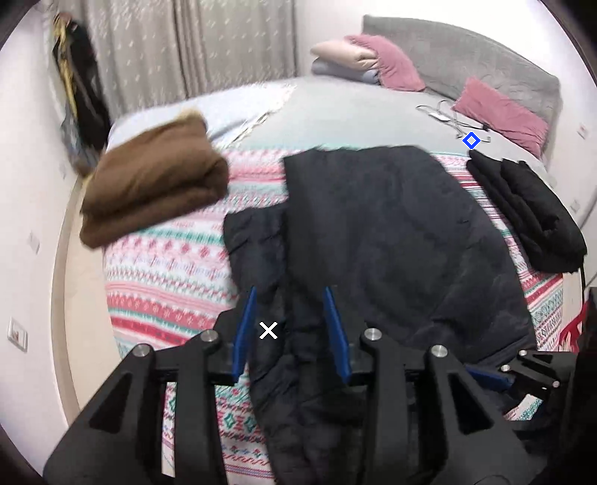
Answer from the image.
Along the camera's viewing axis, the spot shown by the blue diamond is 61.9 centimeters out.
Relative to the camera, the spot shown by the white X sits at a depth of 13.8 centimeters.
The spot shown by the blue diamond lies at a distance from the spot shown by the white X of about 96.6 centimeters.
